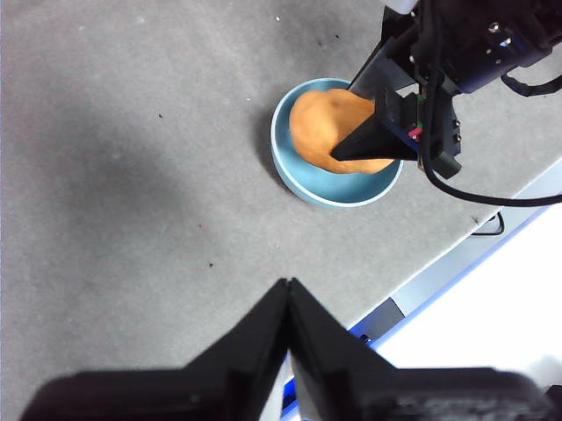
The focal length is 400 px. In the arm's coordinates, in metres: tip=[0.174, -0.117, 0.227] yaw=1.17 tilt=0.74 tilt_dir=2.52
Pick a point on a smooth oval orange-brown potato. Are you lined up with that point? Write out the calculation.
Smooth oval orange-brown potato: pixel (325, 116)
Spot straight below the gripper: (236, 340)
Error right in the picture: about 0.054 m
Error up in the picture: about 0.160 m
Picture right, in the arm's axes = (cos(yaw), sin(yaw)) = (cos(1.17), sin(1.17)) = (0.390, 0.921)
Picture up, in the arm's axes = (-sin(yaw), cos(yaw)) = (-0.921, 0.390)
Move = error right * picture right + error up * picture up = 0.054 * (0.390, 0.921) + 0.160 * (-0.921, 0.390) = (-0.126, 0.112) m
Goal = tip + move = (0.174, -0.117) + (-0.126, 0.112) = (0.048, -0.005) m
Distance to move = sqrt((-0.126)^2 + 0.112^2) = 0.169 m
Lined up (within 0.02 m)? 0.169 >= 0.02, so no
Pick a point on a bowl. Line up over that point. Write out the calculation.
Bowl: pixel (322, 188)
Spot straight below the gripper: (236, 340)
Error right in the picture: about 0.074 m
Error up in the picture: about 0.137 m
Picture right, in the arm's axes = (cos(yaw), sin(yaw)) = (cos(1.17), sin(1.17)) = (0.390, 0.921)
Picture up, in the arm's axes = (-sin(yaw), cos(yaw)) = (-0.921, 0.390)
Move = error right * picture right + error up * picture up = 0.074 * (0.390, 0.921) + 0.137 * (-0.921, 0.390) = (-0.097, 0.122) m
Goal = tip + move = (0.174, -0.117) + (-0.097, 0.122) = (0.077, 0.005) m
Distance to move = sqrt((-0.097)^2 + 0.122^2) = 0.156 m
Lined up to begin with (within 0.02 m)? 0.156 >= 0.02, so no
